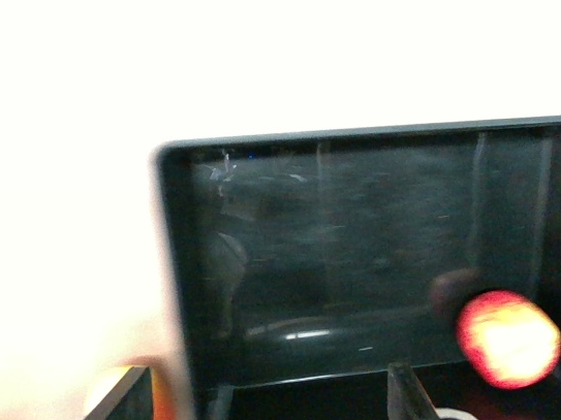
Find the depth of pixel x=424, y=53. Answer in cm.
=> About 31.1cm
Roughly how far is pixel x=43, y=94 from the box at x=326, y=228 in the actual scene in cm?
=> About 23.9cm
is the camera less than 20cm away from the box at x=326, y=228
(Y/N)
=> N
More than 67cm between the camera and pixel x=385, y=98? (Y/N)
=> N
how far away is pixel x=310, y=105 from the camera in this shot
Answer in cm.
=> About 31.5cm
